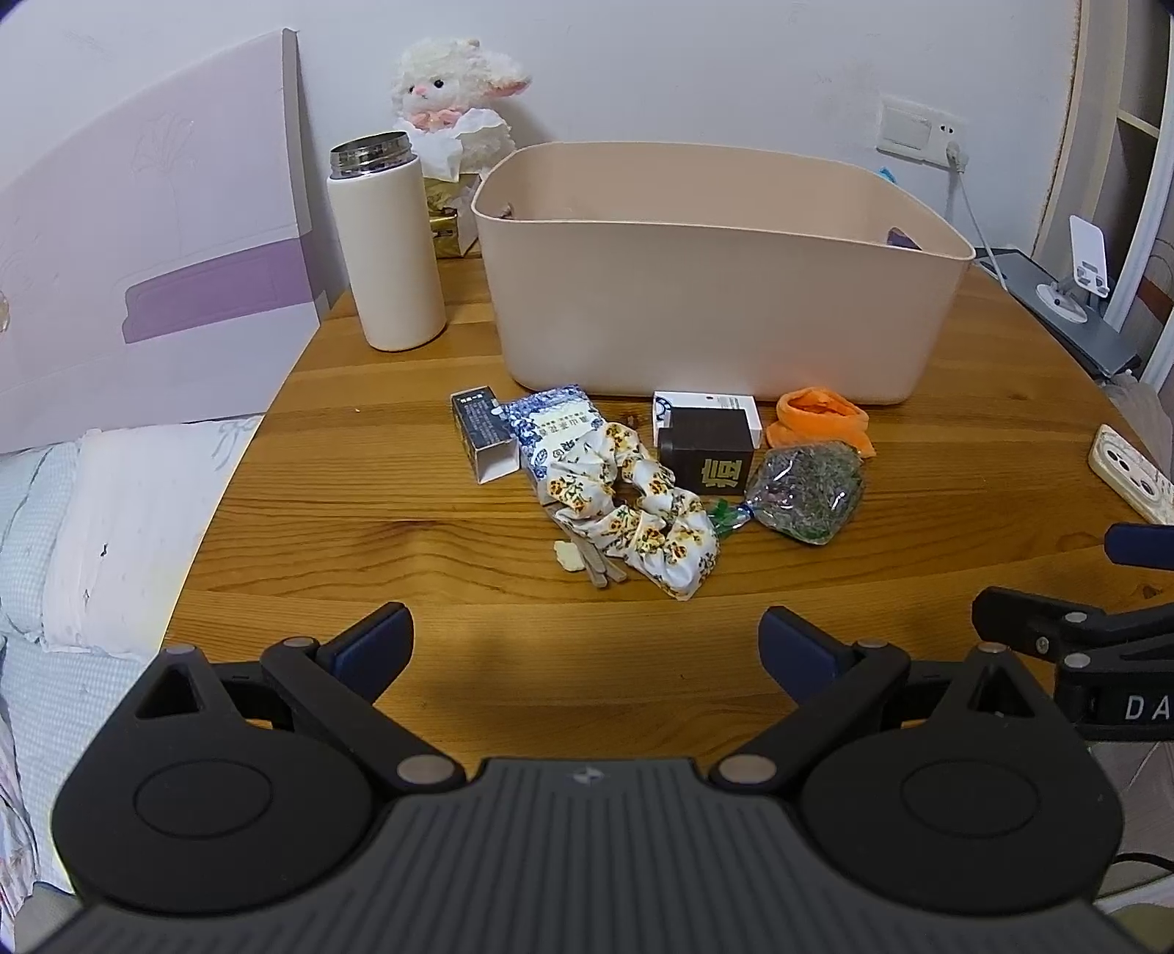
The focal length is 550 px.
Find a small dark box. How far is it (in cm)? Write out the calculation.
Position in the image: (481, 434)
Opposite edges: (463, 440), (507, 425)
Size in pixels = √((507 - 463)² + (440 - 425)²) = 46 px
True size ≈ 2.4 cm
Depth = focal length · true size / size in pixels = 550 · 2.4 / 46 = 28.7 cm
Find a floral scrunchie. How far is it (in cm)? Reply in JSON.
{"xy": [639, 522], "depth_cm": 23.3}
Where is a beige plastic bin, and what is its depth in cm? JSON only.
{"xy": [720, 309], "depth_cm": 26.5}
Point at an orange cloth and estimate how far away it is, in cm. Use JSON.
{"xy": [822, 419], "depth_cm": 27.5}
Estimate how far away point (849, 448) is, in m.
0.262
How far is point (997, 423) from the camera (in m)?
0.316
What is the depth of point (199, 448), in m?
0.677
